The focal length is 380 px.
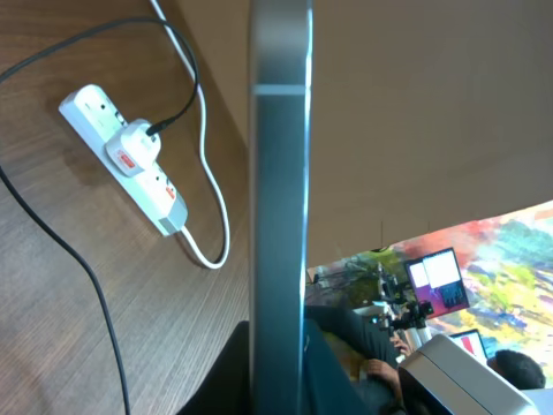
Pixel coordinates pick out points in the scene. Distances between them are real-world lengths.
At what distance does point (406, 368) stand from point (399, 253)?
2.494 metres

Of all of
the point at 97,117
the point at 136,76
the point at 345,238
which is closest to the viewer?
the point at 97,117

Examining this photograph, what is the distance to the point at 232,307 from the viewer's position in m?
0.610

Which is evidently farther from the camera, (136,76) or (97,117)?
(136,76)

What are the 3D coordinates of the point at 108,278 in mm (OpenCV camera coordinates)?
(-179, 76, 396)

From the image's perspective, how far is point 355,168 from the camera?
2.816 ft

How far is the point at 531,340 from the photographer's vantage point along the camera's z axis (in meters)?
2.562

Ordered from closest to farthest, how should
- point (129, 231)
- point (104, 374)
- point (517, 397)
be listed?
point (517, 397)
point (104, 374)
point (129, 231)

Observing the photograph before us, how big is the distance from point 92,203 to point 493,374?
0.397 metres

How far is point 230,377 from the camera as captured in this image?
64 mm

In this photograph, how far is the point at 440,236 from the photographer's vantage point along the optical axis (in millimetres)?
2393

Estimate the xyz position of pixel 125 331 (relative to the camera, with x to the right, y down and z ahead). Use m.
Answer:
(-0.162, 0.132, 0.396)

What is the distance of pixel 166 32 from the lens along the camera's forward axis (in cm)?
68.7

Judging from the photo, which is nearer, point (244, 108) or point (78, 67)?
point (78, 67)

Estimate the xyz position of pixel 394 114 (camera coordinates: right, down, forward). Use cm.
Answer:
(25.0, -19.6, 79.0)

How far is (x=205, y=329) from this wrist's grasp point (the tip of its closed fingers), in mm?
466

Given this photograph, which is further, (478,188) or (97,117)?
(478,188)

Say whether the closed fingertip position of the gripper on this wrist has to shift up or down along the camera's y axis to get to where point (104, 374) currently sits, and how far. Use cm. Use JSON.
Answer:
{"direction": "down", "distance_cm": 12.6}

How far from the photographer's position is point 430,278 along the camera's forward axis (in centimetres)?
247.9

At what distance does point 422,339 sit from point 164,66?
1.952 metres

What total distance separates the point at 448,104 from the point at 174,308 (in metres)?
0.658

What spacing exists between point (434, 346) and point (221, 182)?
0.599 m

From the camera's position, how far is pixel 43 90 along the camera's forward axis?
1.283 ft

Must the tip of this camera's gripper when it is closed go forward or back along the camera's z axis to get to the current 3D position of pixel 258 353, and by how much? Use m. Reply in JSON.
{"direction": "back", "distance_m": 0.036}

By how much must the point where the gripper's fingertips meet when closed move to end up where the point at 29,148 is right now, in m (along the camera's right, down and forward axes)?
(-0.237, -0.091, 0.261)

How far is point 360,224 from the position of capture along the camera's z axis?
0.926m

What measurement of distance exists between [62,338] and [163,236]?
7.58 inches
